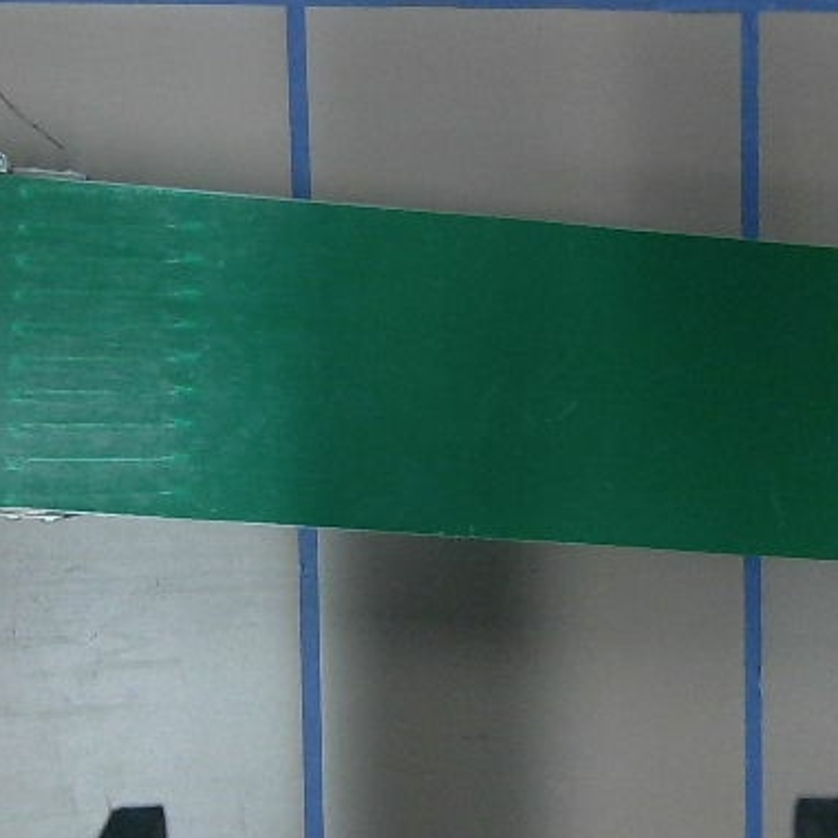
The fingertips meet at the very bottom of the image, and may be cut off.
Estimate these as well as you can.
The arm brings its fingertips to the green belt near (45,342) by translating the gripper 16.8 centimetres to the left, 7.7 centimetres up and 30.6 centimetres forward.
